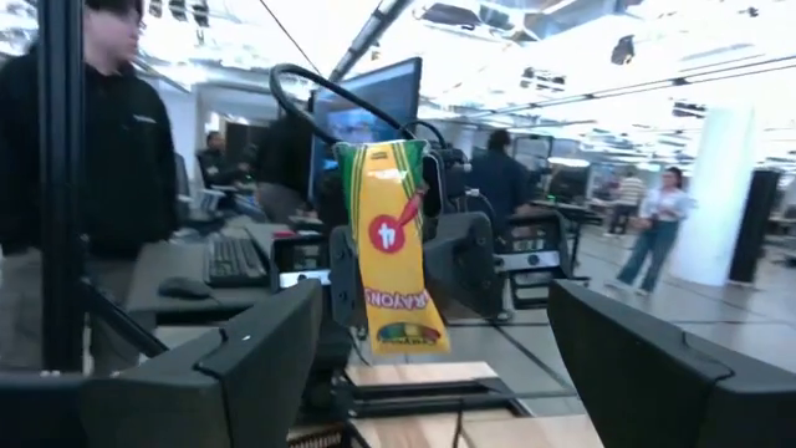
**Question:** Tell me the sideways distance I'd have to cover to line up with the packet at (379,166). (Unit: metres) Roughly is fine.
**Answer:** 0.02 m left

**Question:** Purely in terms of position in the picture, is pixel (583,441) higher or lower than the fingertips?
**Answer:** lower

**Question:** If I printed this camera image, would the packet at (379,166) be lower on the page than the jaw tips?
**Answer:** no

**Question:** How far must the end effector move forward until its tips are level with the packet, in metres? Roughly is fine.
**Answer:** 0.07 m

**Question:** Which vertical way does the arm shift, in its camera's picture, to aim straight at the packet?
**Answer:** up

